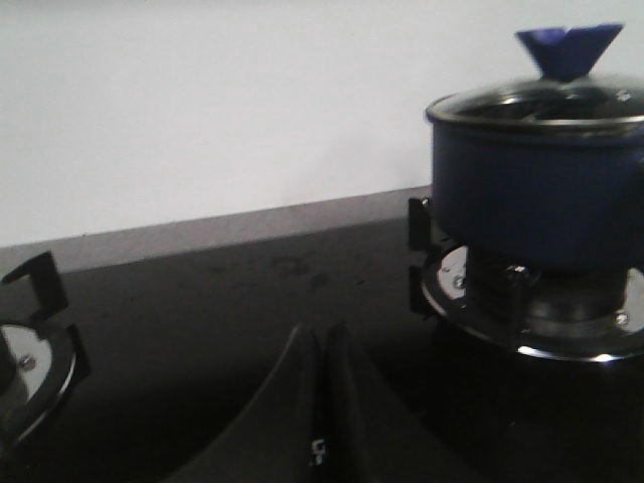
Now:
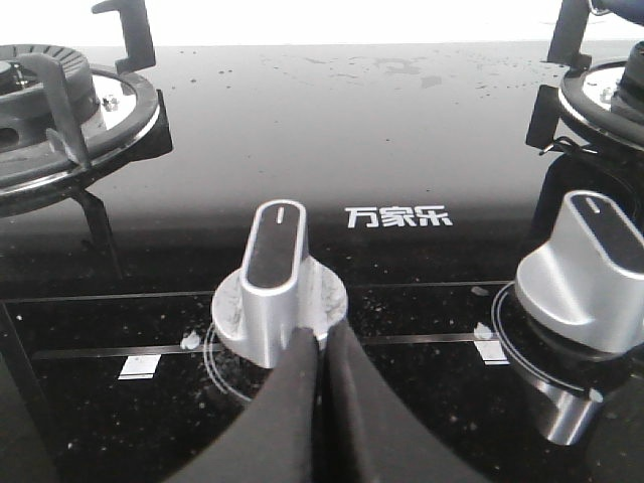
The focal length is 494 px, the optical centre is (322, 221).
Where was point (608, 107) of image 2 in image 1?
[460, 294]
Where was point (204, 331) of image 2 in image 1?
out of view
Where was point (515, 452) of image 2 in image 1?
out of view
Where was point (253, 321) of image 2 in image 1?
out of view
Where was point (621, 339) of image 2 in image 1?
out of view
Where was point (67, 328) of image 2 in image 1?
out of view
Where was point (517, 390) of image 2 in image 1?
out of view
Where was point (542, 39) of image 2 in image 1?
hidden
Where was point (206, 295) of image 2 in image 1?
out of view
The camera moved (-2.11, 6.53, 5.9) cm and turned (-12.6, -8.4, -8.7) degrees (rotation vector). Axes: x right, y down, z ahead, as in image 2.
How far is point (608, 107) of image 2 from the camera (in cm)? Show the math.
Same point in image 1: (460, 294)
Lens distortion: small
With the camera's turn undone = (460, 294) rotated by (12.6, 8.4, 8.7) degrees = (534, 212)
Parallax in y = 212 - 107 = 105 px
Pixels from centre = 212 - 221 = -9 px
Depth = (focal length * move down - pixels from centre * move ahead) / parallax = (494 * 6.53 - (-9) * 5.9) / 105 = (3225.82 - (-53.1)) / 105 = 3278.92 / 105 = 31.2 cm
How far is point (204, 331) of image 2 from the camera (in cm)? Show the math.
Same point in image 1: out of view, so can't triangulate
Estimated depth: about 17.2 cm
